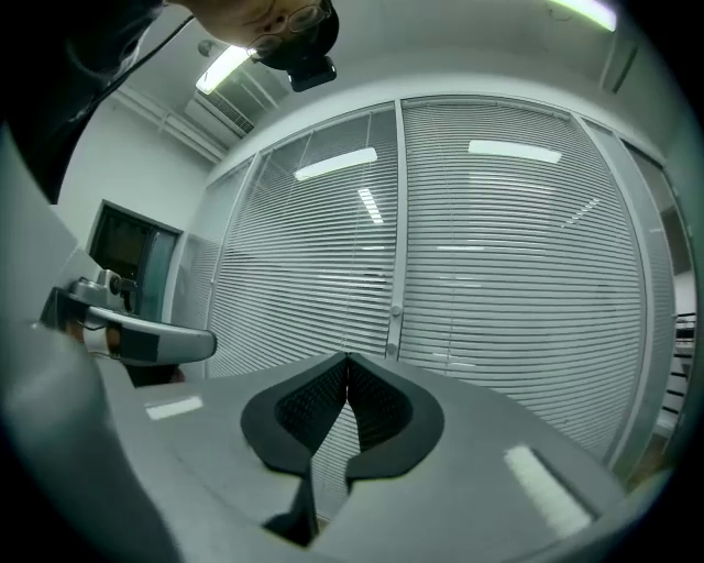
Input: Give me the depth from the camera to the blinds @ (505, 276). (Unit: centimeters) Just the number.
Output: 36.2
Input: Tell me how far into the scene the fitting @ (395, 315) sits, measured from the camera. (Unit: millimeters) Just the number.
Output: 439
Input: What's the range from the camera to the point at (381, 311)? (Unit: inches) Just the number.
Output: 19.3
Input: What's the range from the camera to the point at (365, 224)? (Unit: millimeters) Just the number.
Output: 571
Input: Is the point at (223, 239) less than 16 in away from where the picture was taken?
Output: no
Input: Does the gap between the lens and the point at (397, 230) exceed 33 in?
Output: no
